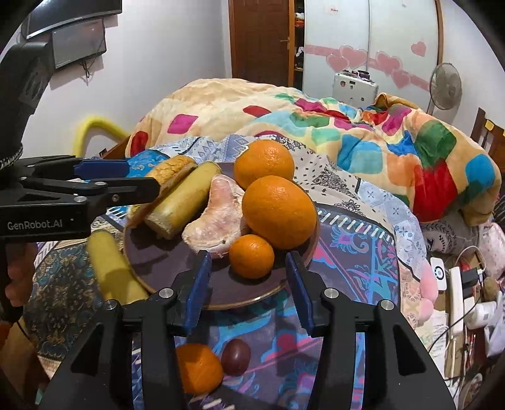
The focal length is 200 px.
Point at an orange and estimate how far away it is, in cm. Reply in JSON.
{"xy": [277, 209], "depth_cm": 13.3}
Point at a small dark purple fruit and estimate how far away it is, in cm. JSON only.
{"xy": [235, 358], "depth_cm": 9.7}
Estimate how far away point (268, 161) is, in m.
0.188
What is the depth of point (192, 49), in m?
1.482
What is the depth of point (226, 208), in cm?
17.7
